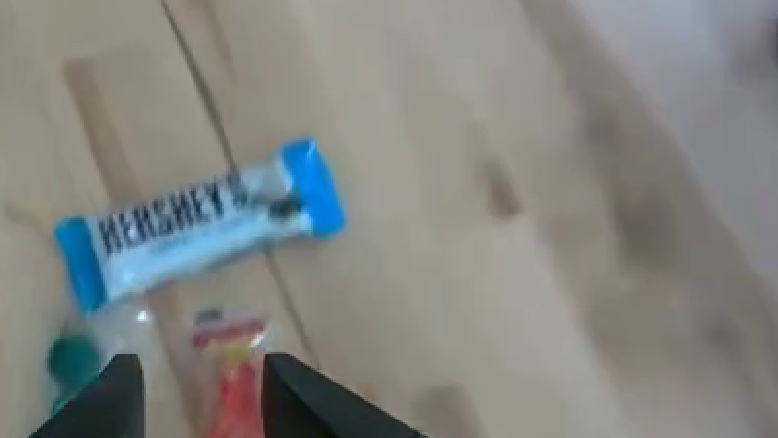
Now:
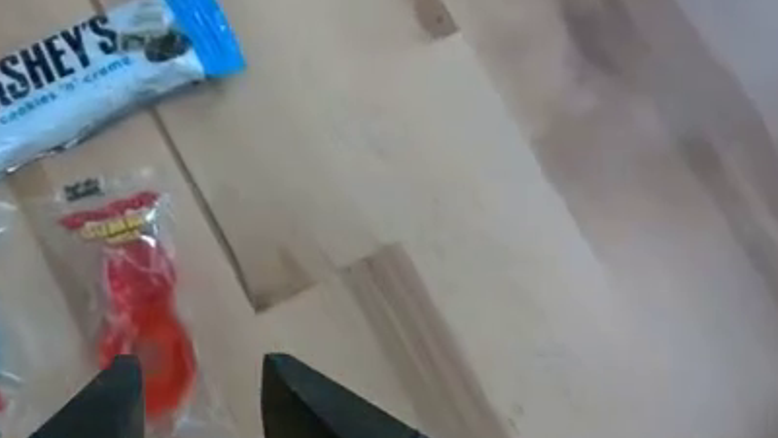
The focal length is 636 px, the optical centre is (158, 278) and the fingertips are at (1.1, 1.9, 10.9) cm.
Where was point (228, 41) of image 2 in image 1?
[333, 205]
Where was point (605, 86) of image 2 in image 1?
[647, 275]
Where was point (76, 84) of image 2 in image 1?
[211, 230]
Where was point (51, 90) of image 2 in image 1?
[191, 232]
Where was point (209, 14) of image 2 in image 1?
[320, 181]
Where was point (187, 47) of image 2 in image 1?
[301, 210]
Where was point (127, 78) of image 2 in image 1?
[251, 230]
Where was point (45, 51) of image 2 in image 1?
[189, 199]
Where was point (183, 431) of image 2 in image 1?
out of view
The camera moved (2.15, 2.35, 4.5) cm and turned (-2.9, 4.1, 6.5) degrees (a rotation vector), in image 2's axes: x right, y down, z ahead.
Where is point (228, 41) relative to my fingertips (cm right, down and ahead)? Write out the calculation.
Match in image 1: (333, 205)
Lens distortion: small
Corrected for the turn = (333, 205) rotated by (2.9, -4.1, -6.5) degrees = (275, 157)
Parallax in y = 157 − 41 = 116 px
Pixels from centre = 157 − 278 = -121 px
Depth = (focal length × move down − pixels from centre × move ahead) / parallax = (636 × 2.35 − (-121) × 4.5) / 116 = (1494.6 − (-544.5)) / 116 = 2039.1 / 116 = 17.6 cm
Right of the camera = (x − centre x) × depth / focal length = (228 − 158) × 17.6 / 636 = 1.9 cm
Down from the camera = (y − centre y) × depth / focal length = (41 − 278) × 17.6 / 636 = -6.6 cm
Offset = (right, down, depth) − fingertips = (1.9, -6.6, 17.6) − (1.1, 1.9, 10.9) = (0.8, -8.5, 6.7) cm
Between the fingers? no
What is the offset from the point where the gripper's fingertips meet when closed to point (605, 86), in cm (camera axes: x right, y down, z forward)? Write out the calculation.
Match in image 1: (647, 275)
Lens distortion: small
Corrected for the turn = (647, 275) rotated by (2.9, -4.1, -6.5) degrees = (575, 193)
Parallax in y = 193 − 86 = 107 px
Pixels from centre = 193 − 278 = -85 px
Depth = (focal length × move down − pixels from centre × move ahead) / parallax = (636 × 2.35 − (-85) × 4.5) / 107 = (1494.6 − (-382.5)) / 107 = 1877.1 / 107 = 17.5 cm
Right of the camera ≈ 12.5 cm
Down from the camera ≈ -5.4 cm
Offset = (right, down, depth) − fingertips = (12.5, -5.4, 17.5) − (1.1, 1.9, 10.9) = (11.4, -7.3, 6.6) cm
Between the fingers? no
